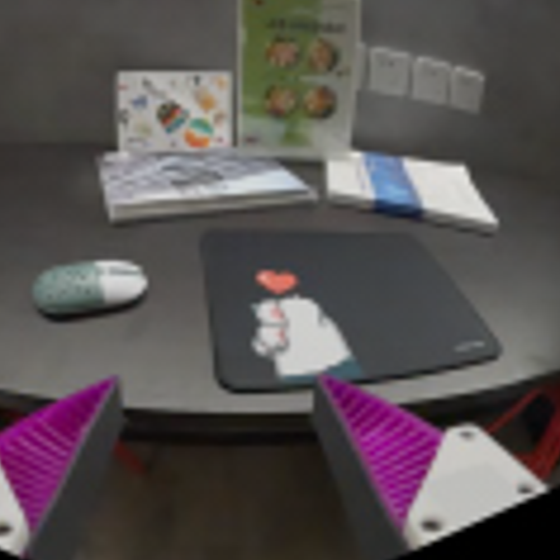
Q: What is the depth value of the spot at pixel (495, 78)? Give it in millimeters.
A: 782 millimeters or so.
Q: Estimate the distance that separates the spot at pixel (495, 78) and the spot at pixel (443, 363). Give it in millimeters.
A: I'd say 760 millimeters.
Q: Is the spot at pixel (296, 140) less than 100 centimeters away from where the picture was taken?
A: Yes
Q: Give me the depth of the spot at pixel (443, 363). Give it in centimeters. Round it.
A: It's about 36 centimeters away.
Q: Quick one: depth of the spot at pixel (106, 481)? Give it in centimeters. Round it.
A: 113 centimeters from the camera.
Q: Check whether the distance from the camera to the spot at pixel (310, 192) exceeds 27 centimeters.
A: Yes
